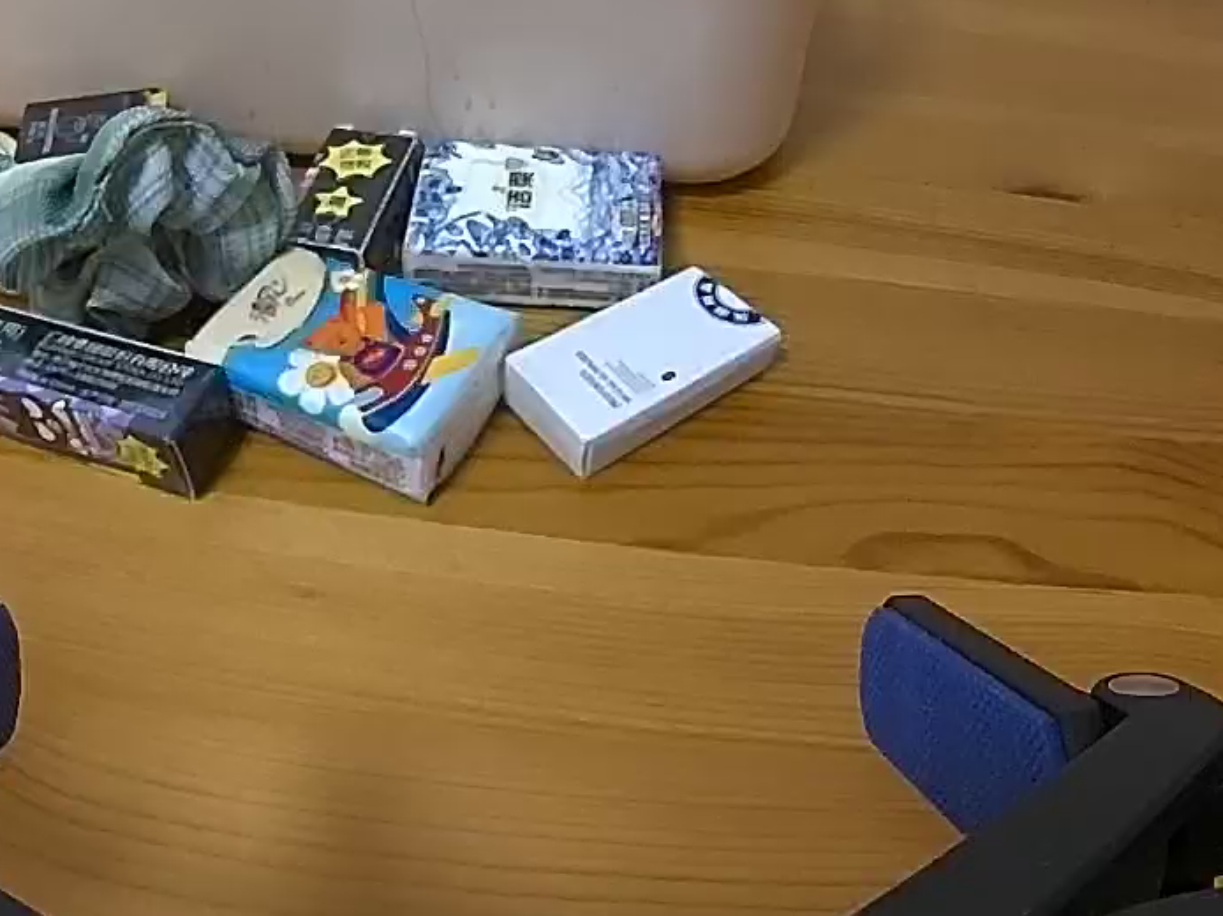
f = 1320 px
1. Is the green checked cloth at (134, 214) to the left or right of the blue-white patterned box at (534, 214) in the image?
left
2. Look at the white box at (640, 367): is the colourful tissue pack to its left or its right in the photo?
left
3. With the green checked cloth at (134, 214) as the fixed target, is the long dark box at (29, 390) moved down or up in the image?
up
4. To reach the long dark box at (29, 390), which way would the blue-white patterned box at (534, 214) need to slide across the image, right or left?
left
5. Which vertical direction in the frame gets the green checked cloth at (134, 214) over to the colourful tissue pack?
down
6. Direction in the image for moving the white box at (640, 367) to the blue-white patterned box at (534, 214)? Answer up or down.
up
